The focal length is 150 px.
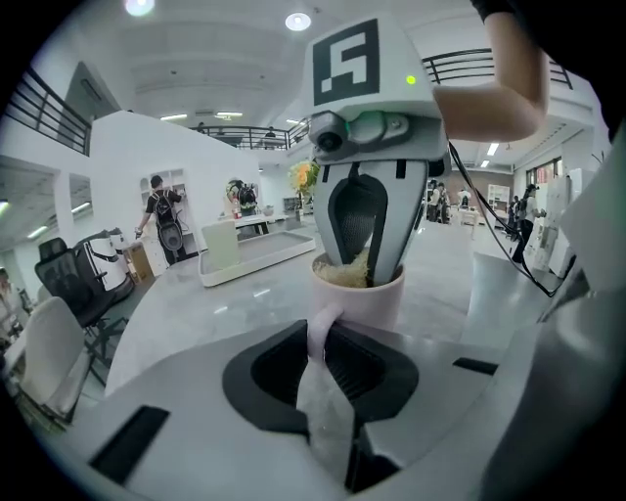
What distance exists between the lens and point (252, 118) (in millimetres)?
3939

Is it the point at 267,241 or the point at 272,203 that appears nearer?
the point at 267,241

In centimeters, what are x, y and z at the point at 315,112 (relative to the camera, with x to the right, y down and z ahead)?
(0.1, -11.9, 10.0)

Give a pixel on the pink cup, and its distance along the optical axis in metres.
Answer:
[357, 293], 0.087 metres

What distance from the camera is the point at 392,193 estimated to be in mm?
104

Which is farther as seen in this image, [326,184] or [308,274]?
[308,274]

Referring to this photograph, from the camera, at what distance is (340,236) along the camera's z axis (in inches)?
5.19

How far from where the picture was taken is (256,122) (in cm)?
409.0

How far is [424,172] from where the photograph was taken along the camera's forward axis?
8.9cm

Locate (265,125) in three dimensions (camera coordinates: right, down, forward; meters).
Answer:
(-1.752, -4.458, 4.264)

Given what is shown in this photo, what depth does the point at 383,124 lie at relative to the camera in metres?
0.087

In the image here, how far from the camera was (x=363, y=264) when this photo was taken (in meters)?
0.120

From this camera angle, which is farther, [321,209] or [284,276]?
[284,276]

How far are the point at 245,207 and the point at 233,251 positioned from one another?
7.257 feet

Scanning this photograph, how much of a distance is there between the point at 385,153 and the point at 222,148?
389.1 centimetres

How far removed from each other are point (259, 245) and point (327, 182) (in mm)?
418

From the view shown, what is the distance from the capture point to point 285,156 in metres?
4.747

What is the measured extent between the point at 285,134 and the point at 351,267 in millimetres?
6190
